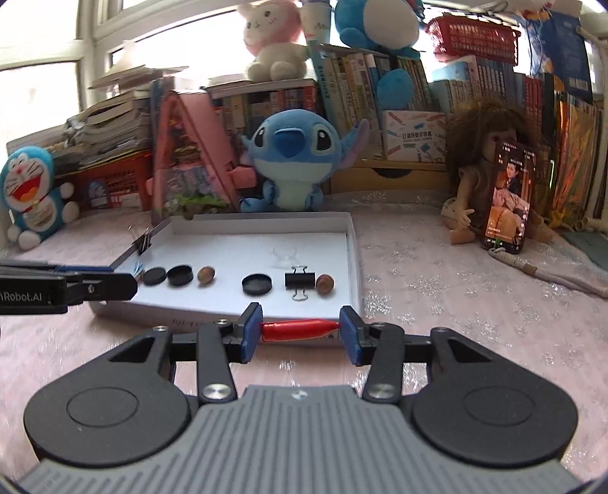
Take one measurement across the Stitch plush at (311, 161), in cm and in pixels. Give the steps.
Actual size ≈ 17.1 cm
Opposite edges: (248, 160), (352, 162)
Size in the image = sqrt((352 - 248)^2 + (162 - 160)^2) = 104 px
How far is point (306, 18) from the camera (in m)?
0.46
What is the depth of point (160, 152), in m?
0.42
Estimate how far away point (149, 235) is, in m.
0.38
